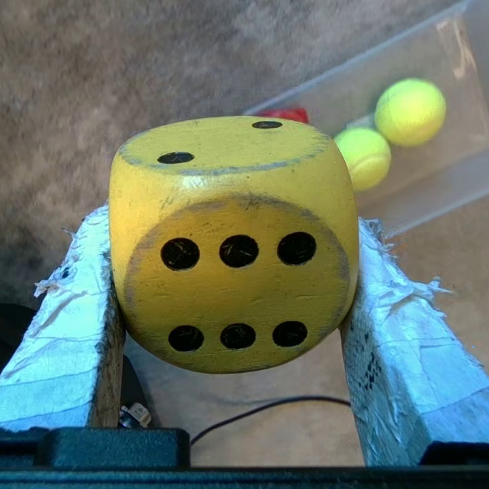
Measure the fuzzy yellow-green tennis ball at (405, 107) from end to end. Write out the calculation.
Actual span ≈ 6.5 cm
Endpoints: (387, 89), (434, 135)
Apparent span = √((434 - 387)² + (135 - 89)²) = 66 px
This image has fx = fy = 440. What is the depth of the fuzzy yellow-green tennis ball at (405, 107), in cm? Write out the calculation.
Distance from the camera = focal length × actual span / apparent span = 440 × 6.5 / 66 = 43.3 cm
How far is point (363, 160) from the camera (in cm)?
43.1
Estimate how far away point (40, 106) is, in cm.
48.4
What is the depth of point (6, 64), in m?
0.471
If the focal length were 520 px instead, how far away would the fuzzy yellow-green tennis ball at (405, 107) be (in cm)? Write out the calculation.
Distance from the camera = focal length × actual span / apparent span = 520 × 6.5 / 66 = 51.2 cm
